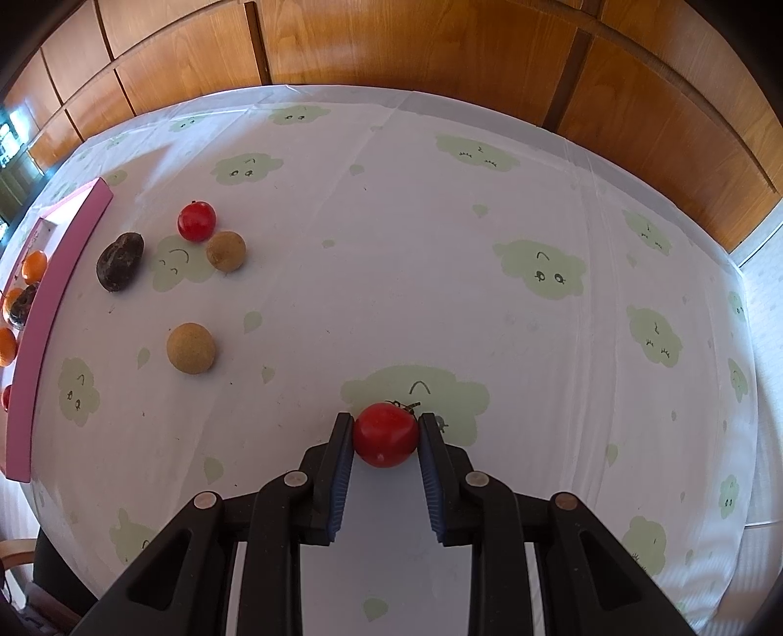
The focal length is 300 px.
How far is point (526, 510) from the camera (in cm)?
6.8
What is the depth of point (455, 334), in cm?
14.7
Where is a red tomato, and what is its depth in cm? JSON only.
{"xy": [385, 433], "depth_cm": 10.8}
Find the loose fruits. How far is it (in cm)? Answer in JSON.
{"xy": [191, 348], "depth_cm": 12.1}
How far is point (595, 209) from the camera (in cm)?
19.1
